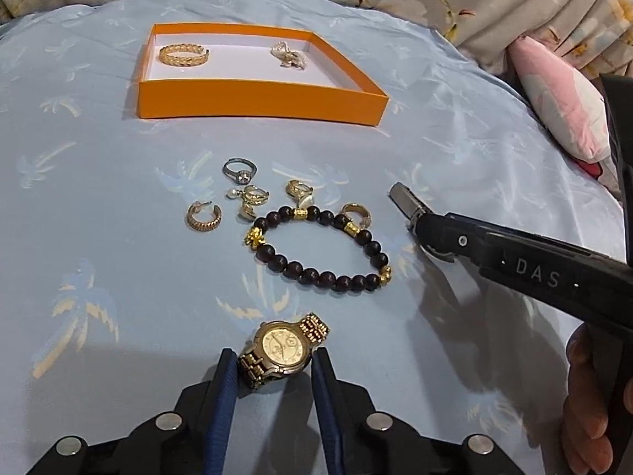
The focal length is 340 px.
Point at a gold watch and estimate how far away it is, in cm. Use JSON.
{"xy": [280, 347], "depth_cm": 12.1}
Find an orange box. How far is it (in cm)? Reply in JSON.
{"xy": [241, 81], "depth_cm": 21.8}
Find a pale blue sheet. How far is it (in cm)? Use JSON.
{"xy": [20, 188], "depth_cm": 16.1}
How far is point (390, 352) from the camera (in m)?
0.14
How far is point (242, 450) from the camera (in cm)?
10.9
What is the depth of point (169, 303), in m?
0.14
